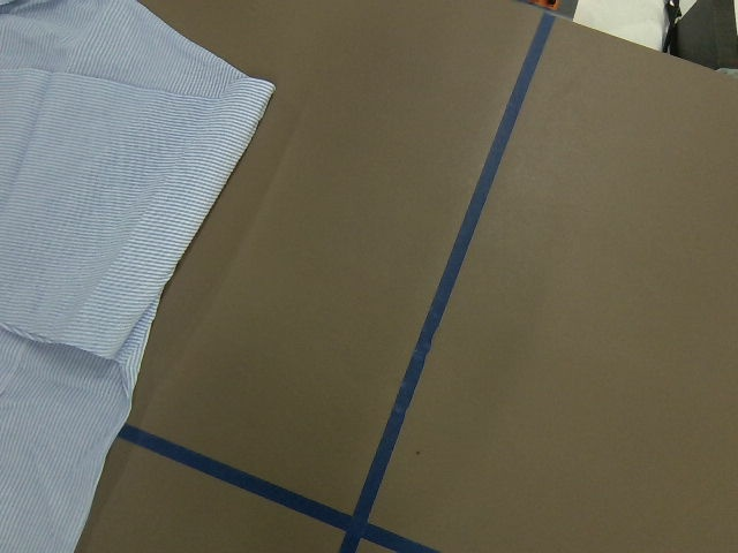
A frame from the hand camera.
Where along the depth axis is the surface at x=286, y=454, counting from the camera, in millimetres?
around 348 millimetres
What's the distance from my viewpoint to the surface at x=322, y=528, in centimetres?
around 33.9 centimetres
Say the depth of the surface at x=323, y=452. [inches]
around 13.7 inches
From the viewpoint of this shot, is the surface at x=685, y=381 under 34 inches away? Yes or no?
yes
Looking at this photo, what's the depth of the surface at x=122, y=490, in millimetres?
around 341 millimetres
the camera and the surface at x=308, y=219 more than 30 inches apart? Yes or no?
no
